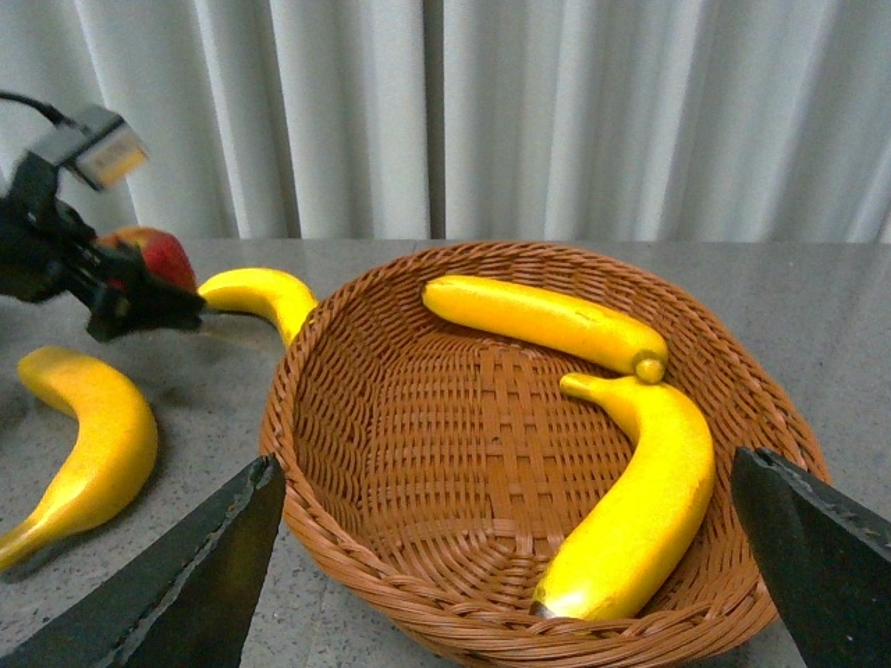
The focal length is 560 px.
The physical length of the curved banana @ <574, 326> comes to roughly 18 centimeters.
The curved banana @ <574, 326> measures 4 centimeters across.
